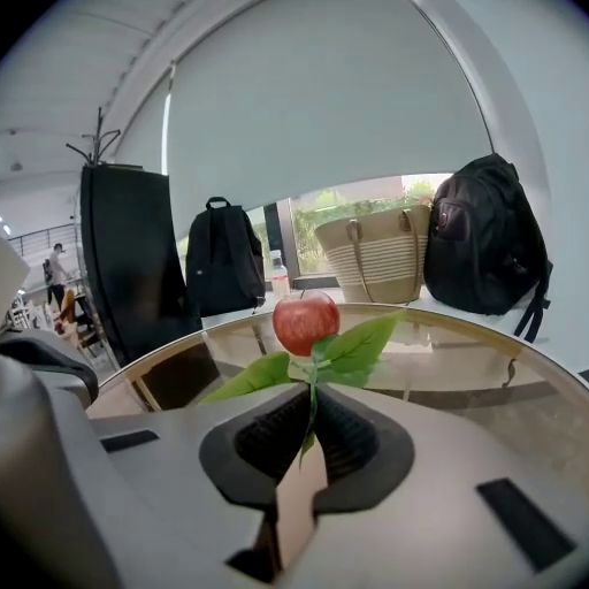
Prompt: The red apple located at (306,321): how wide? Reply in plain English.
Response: roughly 7.7cm

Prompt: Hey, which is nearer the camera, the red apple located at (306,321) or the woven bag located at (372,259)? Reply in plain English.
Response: The red apple is closer to the camera.

